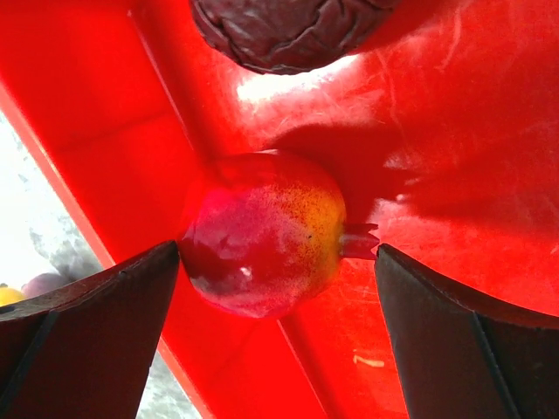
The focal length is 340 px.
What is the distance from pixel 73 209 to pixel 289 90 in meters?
0.11

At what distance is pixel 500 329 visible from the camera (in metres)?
0.06

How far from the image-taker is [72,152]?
0.487 feet

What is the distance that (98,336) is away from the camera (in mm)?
88

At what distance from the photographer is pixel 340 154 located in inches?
6.46

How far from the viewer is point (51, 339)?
0.231 ft

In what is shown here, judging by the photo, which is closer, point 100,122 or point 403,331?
point 403,331

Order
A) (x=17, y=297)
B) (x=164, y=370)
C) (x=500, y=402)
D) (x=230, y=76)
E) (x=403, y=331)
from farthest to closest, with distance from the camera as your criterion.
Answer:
(x=164, y=370) → (x=17, y=297) → (x=230, y=76) → (x=403, y=331) → (x=500, y=402)

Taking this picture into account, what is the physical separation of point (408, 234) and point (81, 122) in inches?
6.33

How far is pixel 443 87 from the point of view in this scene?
0.13 meters

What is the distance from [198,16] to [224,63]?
6.7cm

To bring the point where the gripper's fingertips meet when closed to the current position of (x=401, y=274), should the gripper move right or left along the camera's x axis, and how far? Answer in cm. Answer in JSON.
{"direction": "right", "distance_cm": 4.3}

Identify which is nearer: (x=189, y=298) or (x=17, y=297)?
(x=189, y=298)

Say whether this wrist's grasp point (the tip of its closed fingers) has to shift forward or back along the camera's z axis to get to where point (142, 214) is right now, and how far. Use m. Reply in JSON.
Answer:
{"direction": "forward", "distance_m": 0.021}

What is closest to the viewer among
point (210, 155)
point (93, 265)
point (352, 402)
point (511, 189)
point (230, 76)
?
point (511, 189)

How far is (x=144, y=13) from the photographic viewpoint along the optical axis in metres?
0.17

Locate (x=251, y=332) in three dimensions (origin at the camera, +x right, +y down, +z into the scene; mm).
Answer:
(-22, 79, 218)

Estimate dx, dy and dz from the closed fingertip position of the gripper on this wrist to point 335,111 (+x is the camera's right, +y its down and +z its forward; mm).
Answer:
(28, -62, 6)

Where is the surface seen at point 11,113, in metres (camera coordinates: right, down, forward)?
(-0.111, -0.038, 0.137)

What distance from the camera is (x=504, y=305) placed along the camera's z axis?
8.2 centimetres

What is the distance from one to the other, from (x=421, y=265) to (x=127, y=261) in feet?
0.32

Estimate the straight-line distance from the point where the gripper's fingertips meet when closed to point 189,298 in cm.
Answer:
6.7

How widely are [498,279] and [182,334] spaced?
0.16 m

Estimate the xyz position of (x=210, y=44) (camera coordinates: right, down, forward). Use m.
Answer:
(-0.024, -0.052, 0.109)

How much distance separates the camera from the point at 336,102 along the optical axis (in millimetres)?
153

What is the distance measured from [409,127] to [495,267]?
77 mm

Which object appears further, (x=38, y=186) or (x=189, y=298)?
(x=38, y=186)
